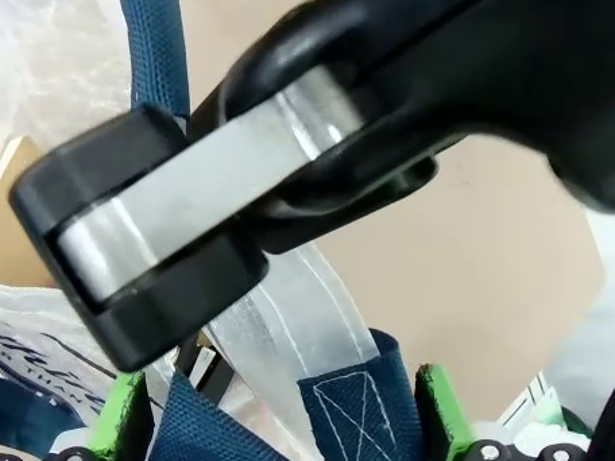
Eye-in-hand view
Query: Is the surface at (545, 236) out past 30 centimeters from the camera? Return a boolean.
Result: true
Query: How far is the surface at (577, 254) beyond the surface at (213, 53) as seen from the camera? (in cm) Round it.
Result: 21
Query: Which of the surface at (545, 407) and the surface at (503, 270) is at the greater distance from the camera?
Result: surface at (545, 407)
Query: Please report the distance between the lens and the surface at (591, 421). (in cm) Round it.
Result: 76
Query: I need the actual distance from the surface at (545, 407) to the surface at (545, 236), not the on-screen one. (in cm) Round it.
Result: 34
